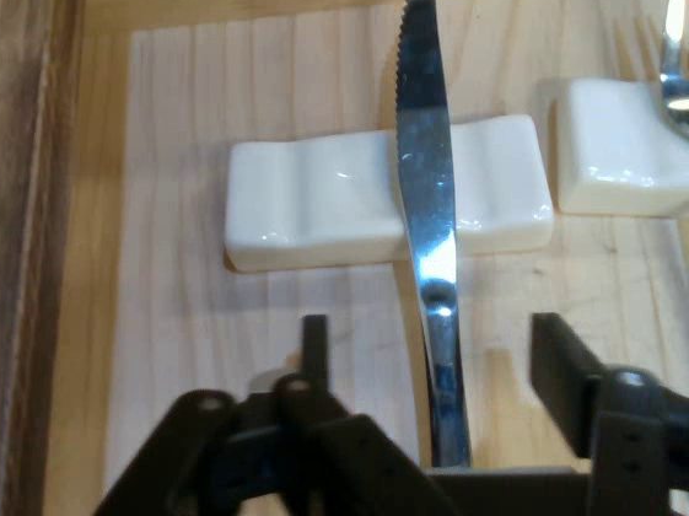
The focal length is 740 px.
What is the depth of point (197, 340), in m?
0.255
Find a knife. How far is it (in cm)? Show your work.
Pixel: (425, 171)
Endpoints: (404, 217), (455, 213)
Size in the image = sqrt((455 - 404)^2 + (217 - 213)^2) = 51 px
Real size ≈ 1.6 cm
Depth = focal length * real size / size in the image = 740 * 1.6 / 51 = 23.2 cm
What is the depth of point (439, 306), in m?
0.235
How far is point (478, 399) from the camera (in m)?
0.236
